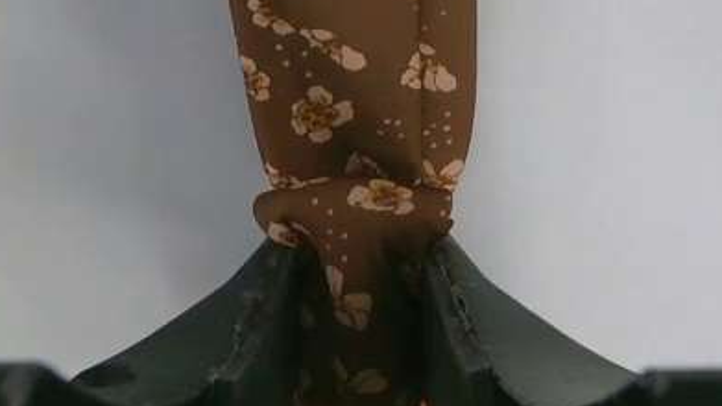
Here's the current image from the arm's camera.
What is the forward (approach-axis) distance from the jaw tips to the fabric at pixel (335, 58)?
about 7 millimetres

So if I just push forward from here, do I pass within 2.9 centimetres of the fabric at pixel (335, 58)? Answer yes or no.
no

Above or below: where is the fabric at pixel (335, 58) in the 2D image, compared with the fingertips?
above

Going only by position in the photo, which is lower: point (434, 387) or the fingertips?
point (434, 387)

